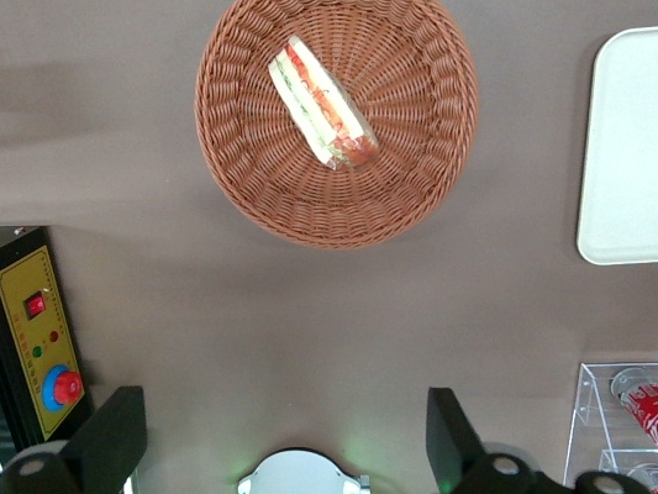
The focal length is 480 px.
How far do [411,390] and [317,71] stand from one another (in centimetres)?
44.8

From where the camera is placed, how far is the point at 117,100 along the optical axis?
556 mm

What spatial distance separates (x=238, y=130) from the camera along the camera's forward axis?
546 millimetres

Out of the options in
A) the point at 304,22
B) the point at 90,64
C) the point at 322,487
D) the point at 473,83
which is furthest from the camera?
the point at 322,487

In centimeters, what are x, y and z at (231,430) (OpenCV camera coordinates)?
(-14.6, 27.5, 71.8)

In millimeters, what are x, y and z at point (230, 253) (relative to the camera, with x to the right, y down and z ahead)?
(-127, 9, 617)

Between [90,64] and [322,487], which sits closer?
[90,64]

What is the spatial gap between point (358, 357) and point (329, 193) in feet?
0.784

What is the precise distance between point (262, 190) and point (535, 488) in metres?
0.487

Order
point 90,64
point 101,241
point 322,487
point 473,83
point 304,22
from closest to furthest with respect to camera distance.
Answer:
point 473,83 → point 304,22 → point 90,64 → point 101,241 → point 322,487

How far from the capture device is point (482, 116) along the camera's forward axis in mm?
540

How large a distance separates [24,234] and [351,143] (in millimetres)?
423

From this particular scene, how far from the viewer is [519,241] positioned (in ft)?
1.938

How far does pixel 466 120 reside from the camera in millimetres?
487

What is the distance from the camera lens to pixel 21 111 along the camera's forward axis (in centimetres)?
56.6

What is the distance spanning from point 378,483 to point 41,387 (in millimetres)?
496

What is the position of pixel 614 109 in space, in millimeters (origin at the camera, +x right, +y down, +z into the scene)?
(317, -153, 529)

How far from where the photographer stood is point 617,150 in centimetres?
54.4

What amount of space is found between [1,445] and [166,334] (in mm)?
225

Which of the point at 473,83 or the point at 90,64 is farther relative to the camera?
the point at 90,64

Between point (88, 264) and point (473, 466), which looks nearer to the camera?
point (473, 466)

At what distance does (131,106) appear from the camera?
0.557m

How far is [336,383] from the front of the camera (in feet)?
2.225
